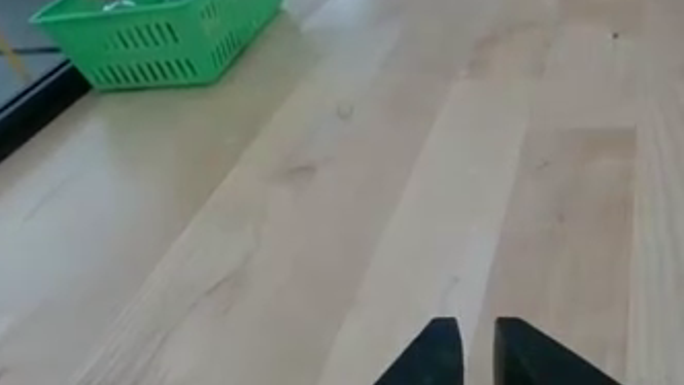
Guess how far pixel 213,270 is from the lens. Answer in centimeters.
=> Approximately 27.4 cm
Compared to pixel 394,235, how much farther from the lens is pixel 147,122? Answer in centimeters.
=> Approximately 14.0 cm
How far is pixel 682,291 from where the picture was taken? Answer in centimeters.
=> Approximately 20.4 cm
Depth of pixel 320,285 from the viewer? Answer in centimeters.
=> Approximately 25.1 cm
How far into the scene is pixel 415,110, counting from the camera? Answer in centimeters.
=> Approximately 34.0 cm
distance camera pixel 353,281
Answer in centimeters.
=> Approximately 24.8 cm
